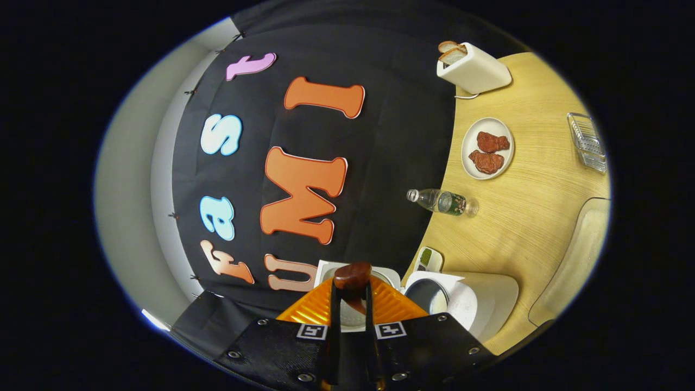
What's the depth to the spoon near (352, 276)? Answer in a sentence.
The distance between the camera and the spoon near (352, 276) comes out to 11.0cm.
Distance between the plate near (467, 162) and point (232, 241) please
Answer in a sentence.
Taking depth into account, the plate near (467, 162) and point (232, 241) are 103.3cm apart.
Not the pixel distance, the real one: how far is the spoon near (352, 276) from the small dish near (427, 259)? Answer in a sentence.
The straight-line distance between the spoon near (352, 276) and the small dish near (427, 259) is 61.2cm.
